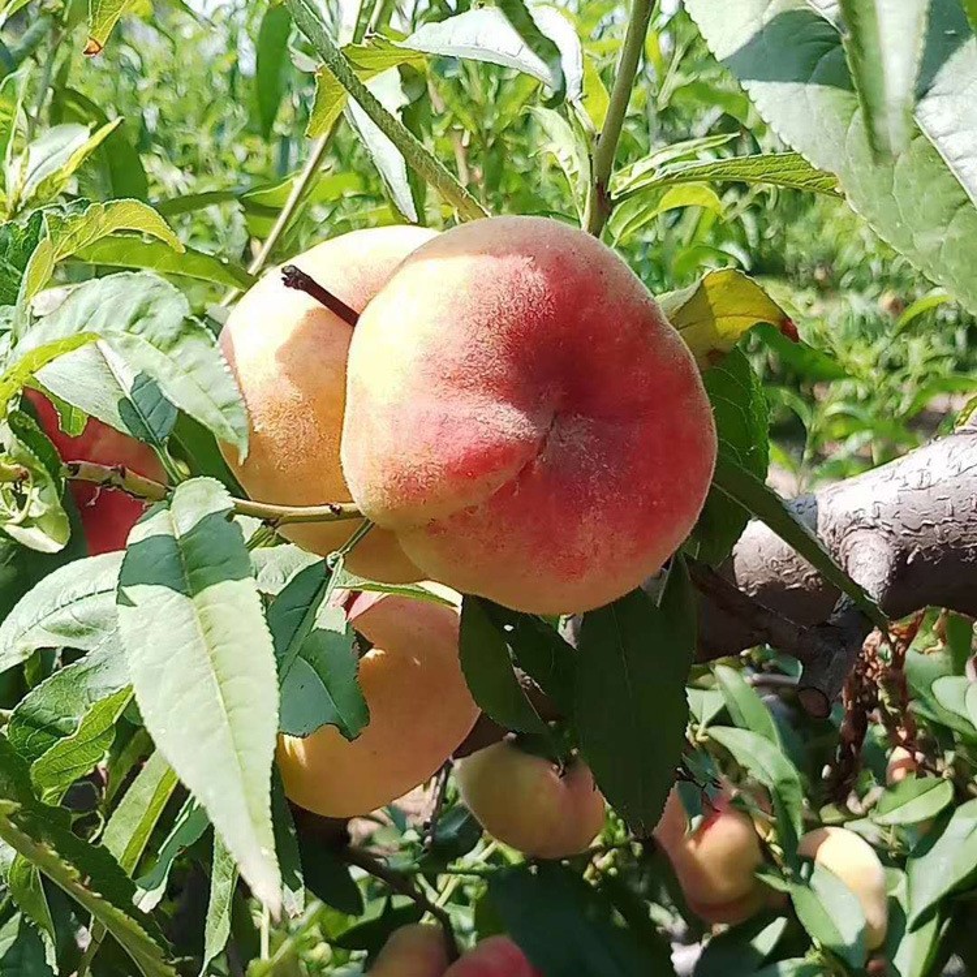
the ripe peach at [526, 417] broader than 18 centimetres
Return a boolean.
false

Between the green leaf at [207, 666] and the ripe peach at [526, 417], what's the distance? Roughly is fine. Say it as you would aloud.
nine centimetres

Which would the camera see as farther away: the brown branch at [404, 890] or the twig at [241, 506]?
the brown branch

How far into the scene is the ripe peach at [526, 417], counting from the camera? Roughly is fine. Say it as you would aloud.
thirty-nine centimetres

